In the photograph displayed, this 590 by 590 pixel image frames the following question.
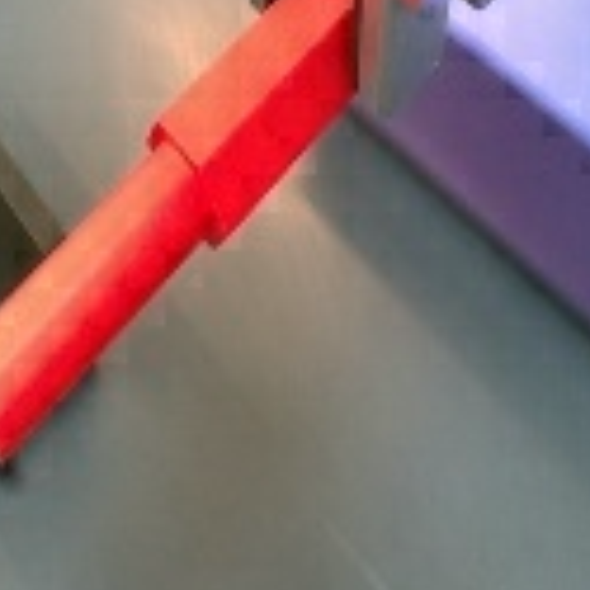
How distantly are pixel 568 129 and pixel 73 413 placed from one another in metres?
0.155

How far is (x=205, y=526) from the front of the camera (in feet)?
0.675

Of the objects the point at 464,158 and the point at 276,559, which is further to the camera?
the point at 464,158

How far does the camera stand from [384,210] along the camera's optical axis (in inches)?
10.09

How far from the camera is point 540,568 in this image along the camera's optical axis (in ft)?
0.676

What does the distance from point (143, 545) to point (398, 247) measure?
4.26 inches

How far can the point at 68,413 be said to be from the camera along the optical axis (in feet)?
0.712

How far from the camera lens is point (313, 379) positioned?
227mm

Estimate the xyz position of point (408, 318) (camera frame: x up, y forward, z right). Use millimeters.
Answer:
(-5, 238, 36)

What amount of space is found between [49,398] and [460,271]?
0.156 metres

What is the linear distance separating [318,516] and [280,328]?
0.152ft

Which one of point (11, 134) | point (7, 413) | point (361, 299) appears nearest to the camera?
point (7, 413)

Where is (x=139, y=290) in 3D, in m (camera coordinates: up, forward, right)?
(0.001, 0.131, -0.027)

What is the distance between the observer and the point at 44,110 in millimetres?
267

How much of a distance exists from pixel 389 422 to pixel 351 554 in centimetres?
3.2

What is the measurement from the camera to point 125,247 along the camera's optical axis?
128 millimetres

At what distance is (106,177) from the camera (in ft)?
0.837

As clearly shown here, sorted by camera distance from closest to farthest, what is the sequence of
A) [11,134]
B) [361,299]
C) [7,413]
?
[7,413], [361,299], [11,134]

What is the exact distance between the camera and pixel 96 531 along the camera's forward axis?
0.203 metres

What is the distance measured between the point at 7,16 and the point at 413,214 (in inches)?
6.76

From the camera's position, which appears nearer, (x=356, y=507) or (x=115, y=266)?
(x=115, y=266)

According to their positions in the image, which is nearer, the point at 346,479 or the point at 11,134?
the point at 346,479

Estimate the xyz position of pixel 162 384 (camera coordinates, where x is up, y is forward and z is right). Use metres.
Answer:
(-0.019, 0.223, -0.039)
